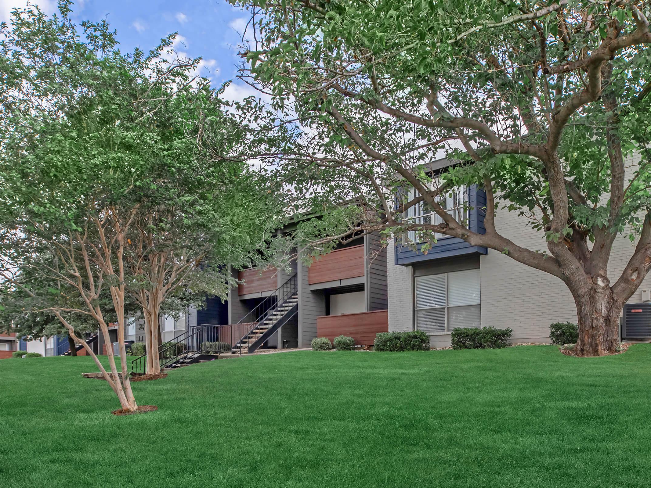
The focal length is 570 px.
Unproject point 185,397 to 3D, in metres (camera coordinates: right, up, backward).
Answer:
(-2.53, -2.78, -10.39)

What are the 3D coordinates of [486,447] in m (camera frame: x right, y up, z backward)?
(1.77, -2.24, -6.30)

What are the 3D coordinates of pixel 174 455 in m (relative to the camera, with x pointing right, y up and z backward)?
(-1.69, -2.37, -6.41)

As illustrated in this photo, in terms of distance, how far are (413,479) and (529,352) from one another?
9.70 meters

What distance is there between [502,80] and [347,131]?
2.78 meters

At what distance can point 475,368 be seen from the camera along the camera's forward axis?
12123mm

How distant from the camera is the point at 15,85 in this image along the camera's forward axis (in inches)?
358

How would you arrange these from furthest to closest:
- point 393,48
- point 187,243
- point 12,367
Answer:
point 12,367 > point 187,243 > point 393,48

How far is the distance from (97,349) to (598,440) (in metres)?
34.2

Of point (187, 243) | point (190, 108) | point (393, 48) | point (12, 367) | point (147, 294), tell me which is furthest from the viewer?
point (12, 367)

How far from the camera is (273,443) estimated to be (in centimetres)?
678

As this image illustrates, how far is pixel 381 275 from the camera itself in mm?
22905

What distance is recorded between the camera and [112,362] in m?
9.01

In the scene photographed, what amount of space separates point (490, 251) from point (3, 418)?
1399 centimetres

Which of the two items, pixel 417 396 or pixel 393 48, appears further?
pixel 417 396

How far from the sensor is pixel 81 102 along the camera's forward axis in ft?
29.2

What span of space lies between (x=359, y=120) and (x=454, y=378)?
213 inches

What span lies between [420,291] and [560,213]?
887 centimetres

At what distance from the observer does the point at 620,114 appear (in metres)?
10.7

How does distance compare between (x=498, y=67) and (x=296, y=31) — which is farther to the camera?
(x=498, y=67)

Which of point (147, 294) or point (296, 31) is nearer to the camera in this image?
point (296, 31)

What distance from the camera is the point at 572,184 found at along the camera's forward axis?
12972 millimetres

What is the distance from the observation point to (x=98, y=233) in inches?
400
